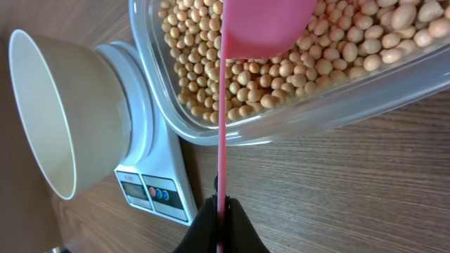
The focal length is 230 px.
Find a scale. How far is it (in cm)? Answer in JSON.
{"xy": [150, 171], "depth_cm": 26.5}
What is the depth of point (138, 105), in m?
0.220
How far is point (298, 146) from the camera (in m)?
0.166
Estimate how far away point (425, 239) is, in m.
0.128
